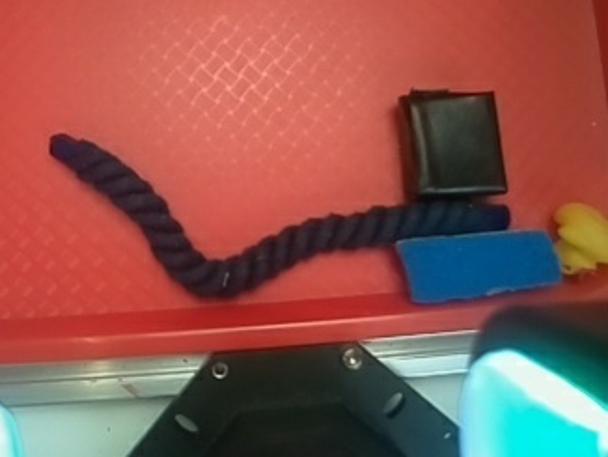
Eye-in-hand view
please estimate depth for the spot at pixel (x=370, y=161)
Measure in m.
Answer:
0.296 m
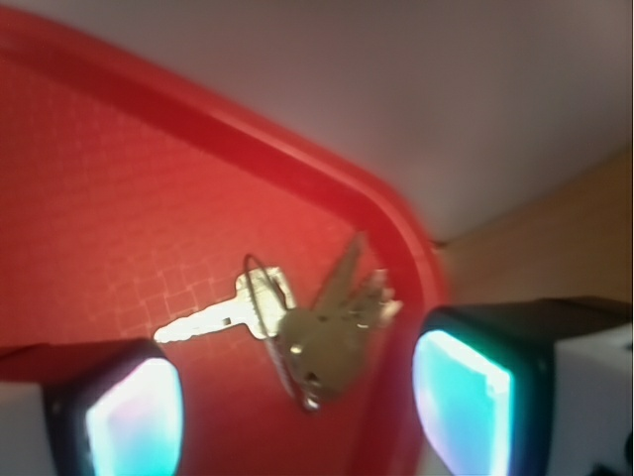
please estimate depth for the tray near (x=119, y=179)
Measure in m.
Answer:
0.119 m
